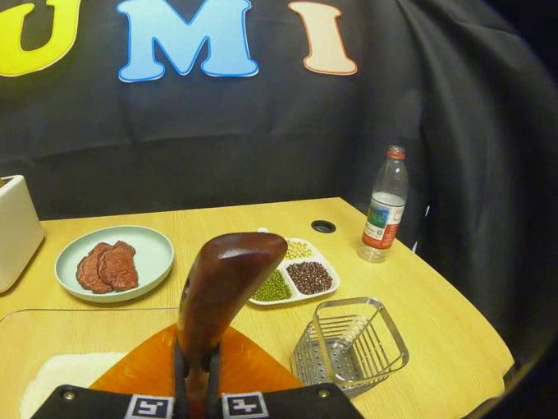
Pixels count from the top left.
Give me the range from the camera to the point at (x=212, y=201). 66.5cm
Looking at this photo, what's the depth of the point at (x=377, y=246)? 44.2cm
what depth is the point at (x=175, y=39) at 47.2cm
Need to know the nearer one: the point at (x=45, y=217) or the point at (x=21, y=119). the point at (x=21, y=119)
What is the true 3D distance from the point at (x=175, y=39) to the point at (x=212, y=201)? 48.8cm
